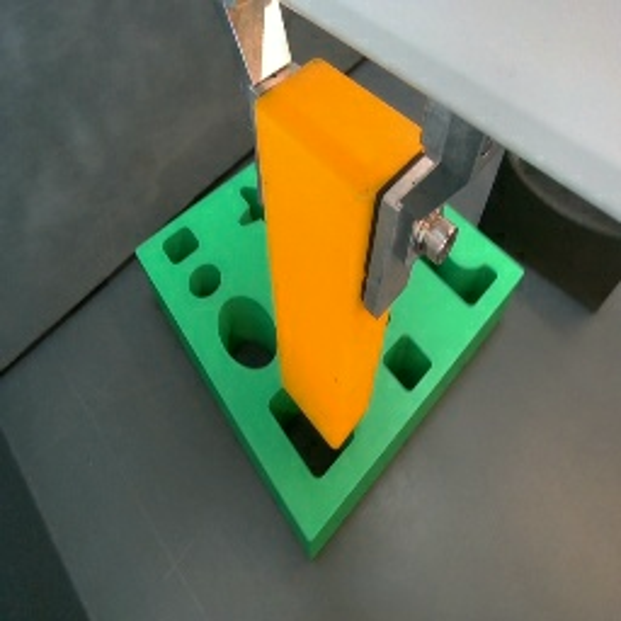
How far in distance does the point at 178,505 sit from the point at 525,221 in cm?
34.6

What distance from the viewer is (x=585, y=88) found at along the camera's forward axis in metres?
0.055

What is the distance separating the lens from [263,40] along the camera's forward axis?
12.6 cm

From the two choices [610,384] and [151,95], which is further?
[151,95]

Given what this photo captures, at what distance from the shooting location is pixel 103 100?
1.172ft

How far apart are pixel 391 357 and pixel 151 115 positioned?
0.974ft

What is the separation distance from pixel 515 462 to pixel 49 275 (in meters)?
0.404

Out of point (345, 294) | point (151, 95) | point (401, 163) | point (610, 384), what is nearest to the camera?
point (401, 163)

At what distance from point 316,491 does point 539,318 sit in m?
0.242

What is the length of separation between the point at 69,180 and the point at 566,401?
0.450 m

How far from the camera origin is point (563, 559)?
0.251 m

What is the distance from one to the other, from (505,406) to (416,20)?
288mm

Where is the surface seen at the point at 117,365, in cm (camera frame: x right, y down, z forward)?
(-16.1, 3.4, 32.7)

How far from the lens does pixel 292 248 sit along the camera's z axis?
15.0 cm

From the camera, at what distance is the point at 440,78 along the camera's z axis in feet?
0.230

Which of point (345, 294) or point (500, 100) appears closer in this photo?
point (500, 100)

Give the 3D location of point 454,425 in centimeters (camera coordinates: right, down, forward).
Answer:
(11.8, 6.6, 29.4)

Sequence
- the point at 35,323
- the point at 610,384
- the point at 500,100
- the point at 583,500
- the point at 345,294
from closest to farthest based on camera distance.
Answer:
the point at 500,100 < the point at 345,294 < the point at 583,500 < the point at 610,384 < the point at 35,323

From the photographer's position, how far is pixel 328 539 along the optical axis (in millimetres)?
259

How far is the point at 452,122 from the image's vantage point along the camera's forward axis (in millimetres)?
92

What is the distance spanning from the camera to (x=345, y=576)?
25.0 cm

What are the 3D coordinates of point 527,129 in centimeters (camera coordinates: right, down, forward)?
(3.8, -2.3, 6.3)

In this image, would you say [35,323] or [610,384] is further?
[35,323]
